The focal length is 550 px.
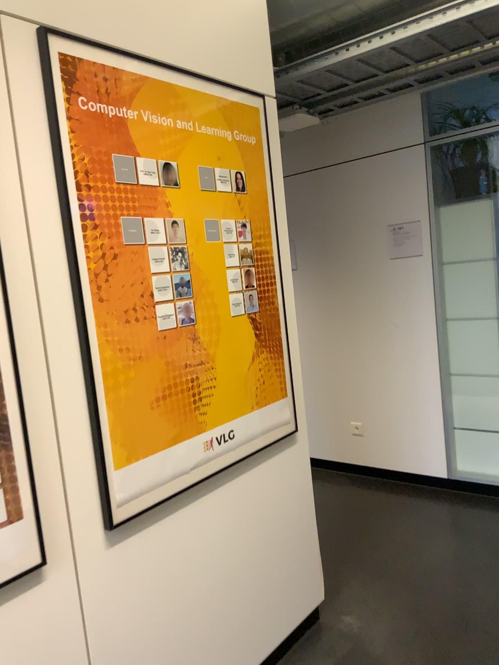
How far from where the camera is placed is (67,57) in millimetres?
1413

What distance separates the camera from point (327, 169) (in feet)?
12.2

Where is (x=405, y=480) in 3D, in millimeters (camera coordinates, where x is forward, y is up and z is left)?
(3678, -1036, -1046)

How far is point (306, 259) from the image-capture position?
391 cm

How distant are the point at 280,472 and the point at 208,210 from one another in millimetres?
1039

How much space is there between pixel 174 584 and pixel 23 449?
70cm

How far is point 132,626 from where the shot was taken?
1554 millimetres

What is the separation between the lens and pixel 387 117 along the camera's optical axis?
3432 millimetres

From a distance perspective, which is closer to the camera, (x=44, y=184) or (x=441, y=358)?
(x=44, y=184)

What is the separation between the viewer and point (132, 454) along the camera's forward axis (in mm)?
1547

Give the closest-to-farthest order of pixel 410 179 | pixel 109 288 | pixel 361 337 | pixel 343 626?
pixel 109 288 < pixel 343 626 < pixel 410 179 < pixel 361 337

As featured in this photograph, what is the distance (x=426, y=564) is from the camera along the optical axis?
2676mm

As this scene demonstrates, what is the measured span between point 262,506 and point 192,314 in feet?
2.63

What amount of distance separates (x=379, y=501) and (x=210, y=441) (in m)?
2.04

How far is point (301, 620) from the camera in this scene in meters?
2.23

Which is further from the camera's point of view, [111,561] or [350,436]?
[350,436]

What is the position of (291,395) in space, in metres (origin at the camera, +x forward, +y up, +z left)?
(2.20, -0.28, -0.17)

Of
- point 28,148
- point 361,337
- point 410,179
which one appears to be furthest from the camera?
point 361,337

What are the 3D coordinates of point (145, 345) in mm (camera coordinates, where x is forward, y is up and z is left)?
(1589, -58, 296)

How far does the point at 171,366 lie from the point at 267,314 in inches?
20.3

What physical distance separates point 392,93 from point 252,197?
142cm

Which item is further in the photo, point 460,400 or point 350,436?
point 350,436

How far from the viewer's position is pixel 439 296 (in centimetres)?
344
